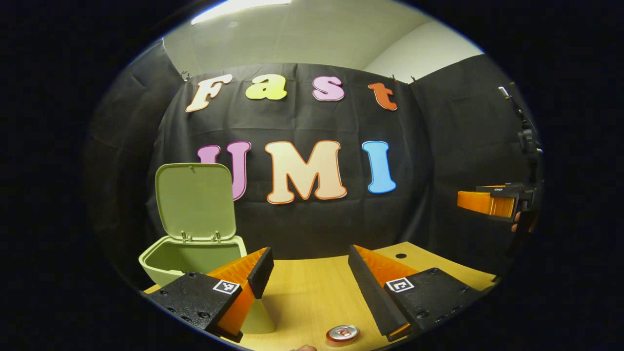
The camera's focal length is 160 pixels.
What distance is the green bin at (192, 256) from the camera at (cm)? Roughly 24.8 cm
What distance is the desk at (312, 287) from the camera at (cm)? Roughly 41.0 cm
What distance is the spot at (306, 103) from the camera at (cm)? Roughly 70.7 cm
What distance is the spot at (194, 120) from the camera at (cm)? Roughly 61.6 cm
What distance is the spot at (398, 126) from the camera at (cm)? Roughly 74.3 cm
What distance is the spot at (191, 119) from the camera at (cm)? Roughly 61.3 cm
